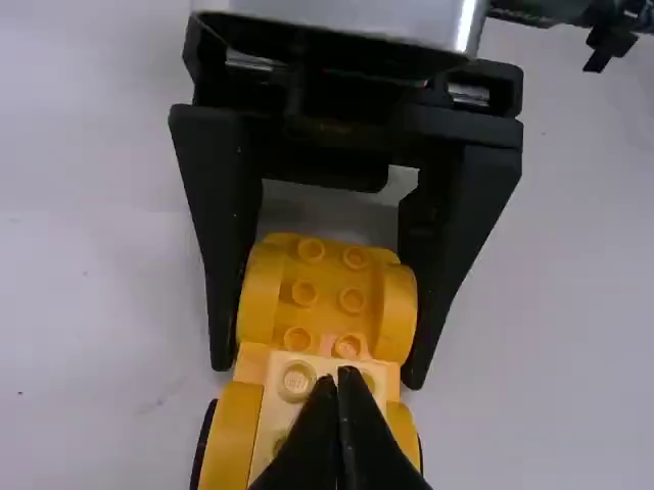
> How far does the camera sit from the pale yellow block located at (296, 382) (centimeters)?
Approx. 10.8 centimeters
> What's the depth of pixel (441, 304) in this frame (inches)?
Approx. 4.8 inches
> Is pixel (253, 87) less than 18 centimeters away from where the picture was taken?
Yep
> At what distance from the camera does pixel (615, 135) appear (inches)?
Approx. 9.4 inches
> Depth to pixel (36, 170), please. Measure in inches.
Approx. 6.1 inches
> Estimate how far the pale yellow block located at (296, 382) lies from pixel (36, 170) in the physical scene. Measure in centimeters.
Approx. 13.5 centimeters
